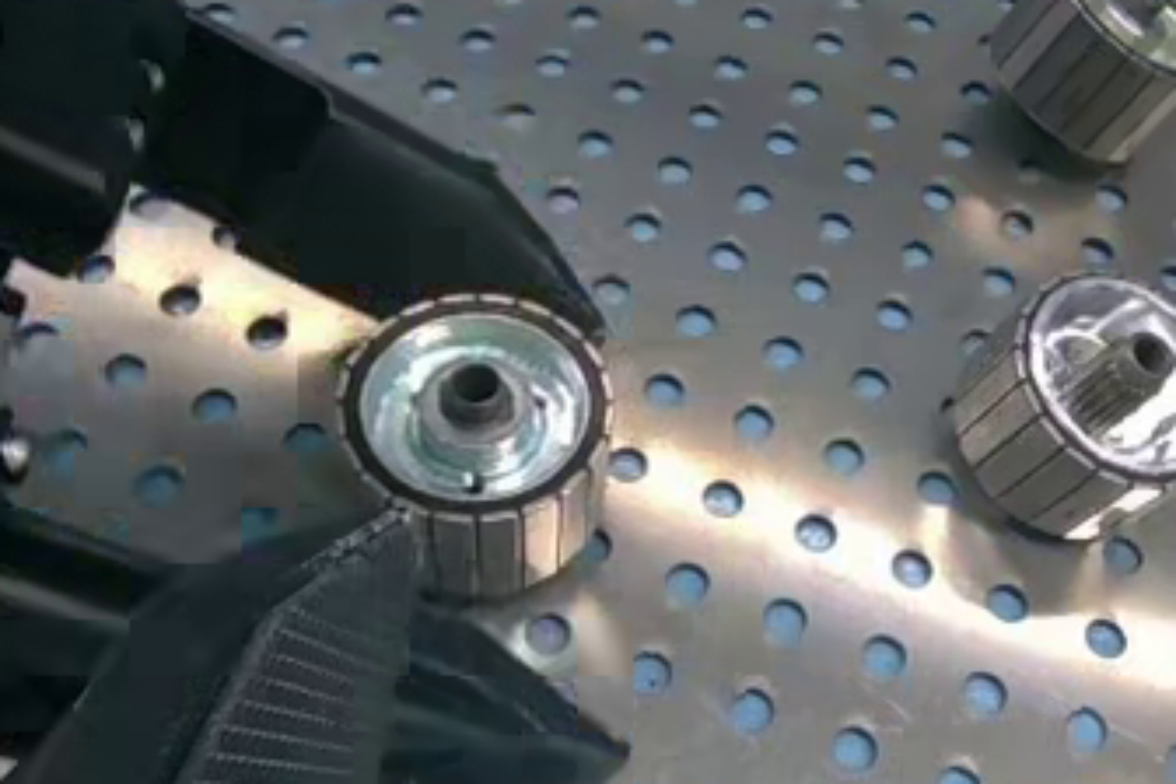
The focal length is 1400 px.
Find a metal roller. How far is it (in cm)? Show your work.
Location: (477, 397)
Opposite edges: (419, 307), (565, 561)
Size in the image = √((565 - 419)² + (561 - 307)²) = 293 px
Real size ≈ 4.2 cm
Depth = focal length · real size / size in the image = 1400 · 4.2 / 293 = 20.1 cm
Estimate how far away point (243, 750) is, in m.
0.07
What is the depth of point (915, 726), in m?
0.21
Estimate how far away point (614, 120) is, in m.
0.27
